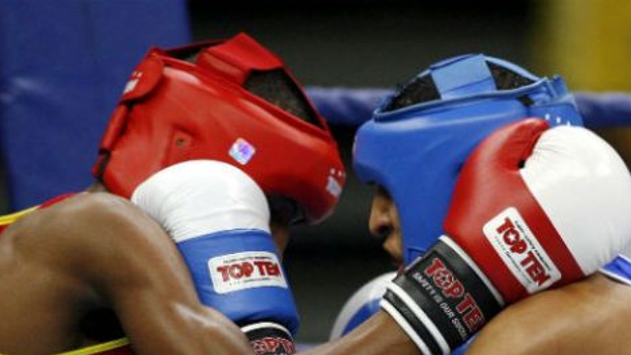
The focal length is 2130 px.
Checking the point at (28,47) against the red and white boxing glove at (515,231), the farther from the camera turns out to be the point at (28,47).
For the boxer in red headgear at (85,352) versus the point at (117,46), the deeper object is the point at (117,46).
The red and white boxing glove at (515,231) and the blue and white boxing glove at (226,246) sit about 1.0 ft from each other.
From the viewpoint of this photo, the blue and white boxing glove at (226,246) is 7.5 ft away.
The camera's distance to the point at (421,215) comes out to 7.7 ft.
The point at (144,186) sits 7.8 ft from the camera.
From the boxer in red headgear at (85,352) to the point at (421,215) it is 1.3 ft.
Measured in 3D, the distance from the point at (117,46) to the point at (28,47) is 0.4 ft.
